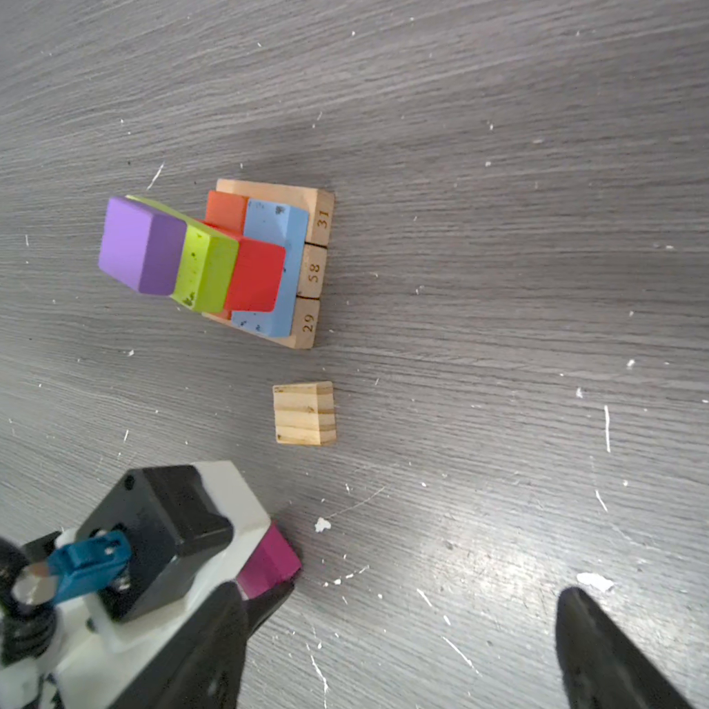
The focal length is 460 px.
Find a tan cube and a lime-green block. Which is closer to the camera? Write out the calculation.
Tan cube: pixel (301, 402), depth ≈ 23.6 cm
Lime-green block: pixel (210, 250), depth ≈ 18.3 cm
Depths: 18.3 < 23.6
Closer to the camera: lime-green block
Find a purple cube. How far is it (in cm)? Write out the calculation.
Position in the image: (141, 232)
Edge pixels: (132, 288), (149, 206)
Size in pixels = √((149 − 132)² + (288 − 206)²) = 84 px
Real size ≈ 3.0 cm
Distance = focal length × real size ÷ size in pixels = 460 × 3.0 ÷ 84 = 16.4 cm
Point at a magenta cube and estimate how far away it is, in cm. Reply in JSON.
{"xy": [274, 563], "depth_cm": 24.4}
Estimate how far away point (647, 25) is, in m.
0.169
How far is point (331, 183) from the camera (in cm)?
24.1
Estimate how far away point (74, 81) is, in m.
0.362
